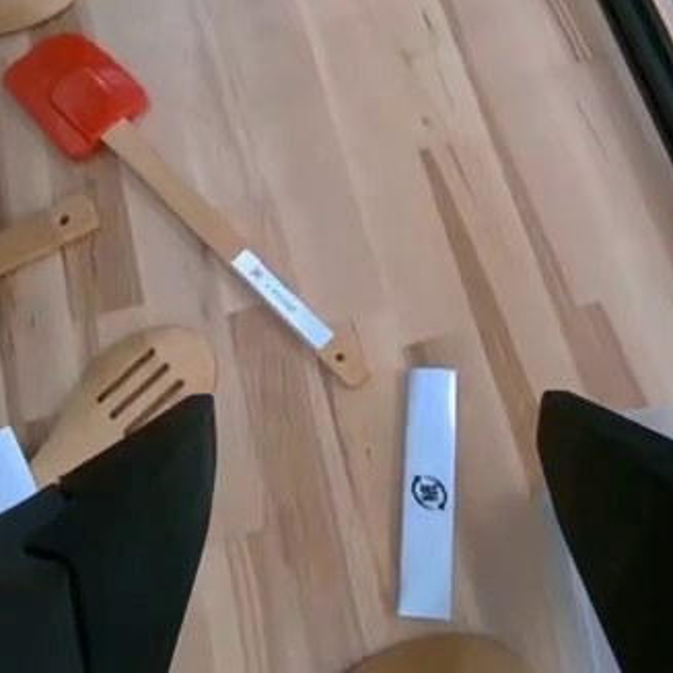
**If the robot collected items in top-down order as shown in the photo, which of the red spatula located at (81, 91) or the small white knife located at (424, 488) would be collected later?**
the small white knife

**Slicing the image top to bottom at a point between the red spatula located at (81, 91) and the small white knife located at (424, 488), would the red spatula located at (81, 91) be in the left or right half?**
left

**Which direction, left or right, is a sideways-moving arm going if it passes over the small white knife located at (424, 488) before the red spatula located at (81, 91)?**
left

